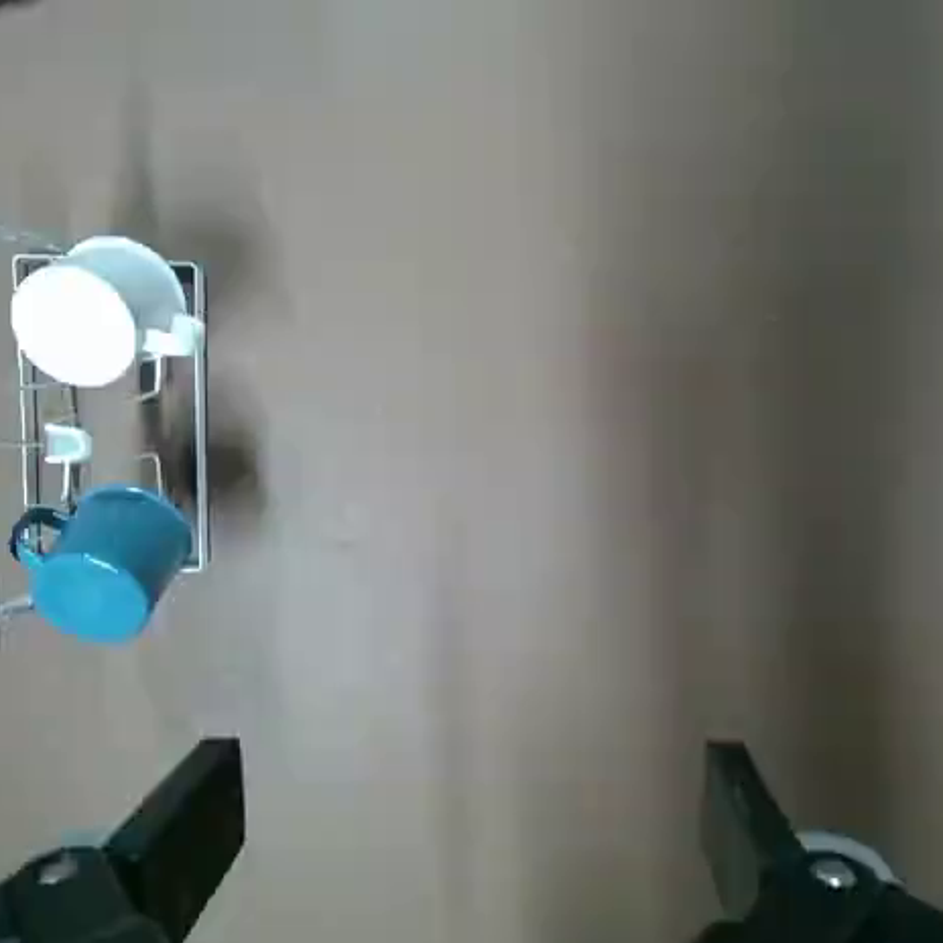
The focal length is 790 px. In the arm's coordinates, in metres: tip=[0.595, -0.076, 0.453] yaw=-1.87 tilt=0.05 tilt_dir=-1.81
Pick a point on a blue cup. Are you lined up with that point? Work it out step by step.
Blue cup: pixel (110, 566)
Where the gripper would land: (491, 492)
Gap right in the picture: about -0.215 m
Gap up in the picture: about -0.020 m
Picture right, in the arm's axes = (cos(yaw), sin(yaw)) = (cos(-1.87), sin(-1.87)) = (-0.295, -0.956)
Picture up, in the arm's axes = (-sin(yaw), cos(yaw)) = (0.956, -0.295)
Move = gap right * picture right + gap up * picture up = -0.215 * (-0.295, -0.956) + (-0.020) * (0.956, -0.295) = (0.044, 0.211) m
Target = tip + move = (0.595, -0.076) + (0.044, 0.211) = (0.639, 0.135) m
Length of the move = sqrt(0.044^2 + 0.211^2) = 0.216 m
Lined up (within 0.02 m)? 0.216 >= 0.02, so no
